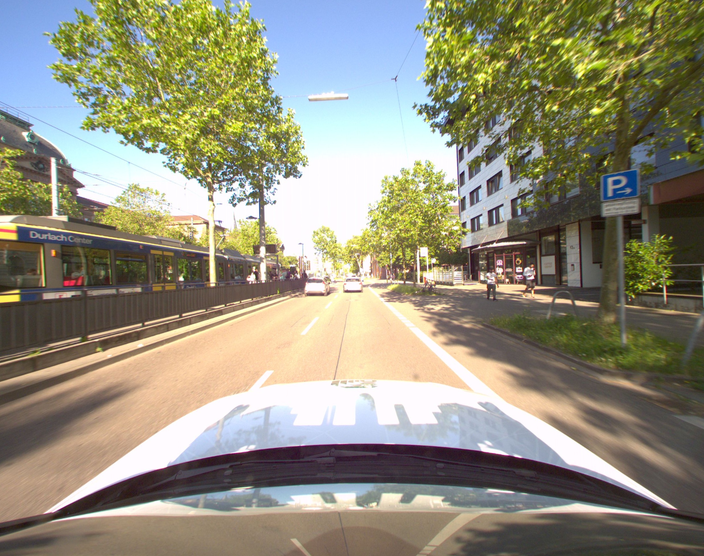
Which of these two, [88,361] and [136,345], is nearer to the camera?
[88,361]

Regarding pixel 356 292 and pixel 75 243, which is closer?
pixel 75 243

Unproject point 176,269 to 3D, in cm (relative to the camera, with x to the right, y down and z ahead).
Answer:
(-857, -44, 1359)

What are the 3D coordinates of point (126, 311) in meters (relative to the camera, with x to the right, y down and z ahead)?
(-4.92, 0.72, 6.08)

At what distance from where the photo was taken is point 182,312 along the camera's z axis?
805cm

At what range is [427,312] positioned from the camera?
1159 cm

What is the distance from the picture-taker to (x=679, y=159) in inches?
141

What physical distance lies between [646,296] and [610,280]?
20.8 ft

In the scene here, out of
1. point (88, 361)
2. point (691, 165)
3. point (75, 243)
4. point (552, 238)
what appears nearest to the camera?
point (691, 165)

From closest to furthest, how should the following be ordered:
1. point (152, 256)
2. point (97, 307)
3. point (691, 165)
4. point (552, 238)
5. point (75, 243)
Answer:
point (691, 165)
point (97, 307)
point (75, 243)
point (152, 256)
point (552, 238)

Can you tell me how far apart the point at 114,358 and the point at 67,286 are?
5863 mm

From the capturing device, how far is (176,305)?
7824 mm

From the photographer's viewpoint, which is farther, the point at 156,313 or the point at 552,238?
the point at 552,238

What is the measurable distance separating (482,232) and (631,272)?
796 inches

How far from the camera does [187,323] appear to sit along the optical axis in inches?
319

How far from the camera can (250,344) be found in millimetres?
6499

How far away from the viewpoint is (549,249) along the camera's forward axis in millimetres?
22436

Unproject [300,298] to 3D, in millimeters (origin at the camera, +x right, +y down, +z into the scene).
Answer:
(-3633, 1423, 19602)

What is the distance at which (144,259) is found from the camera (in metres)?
11.9

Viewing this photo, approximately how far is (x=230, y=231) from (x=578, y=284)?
69813mm

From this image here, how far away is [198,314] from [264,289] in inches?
250

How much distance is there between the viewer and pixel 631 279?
394 inches

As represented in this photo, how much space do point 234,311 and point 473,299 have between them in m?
12.1
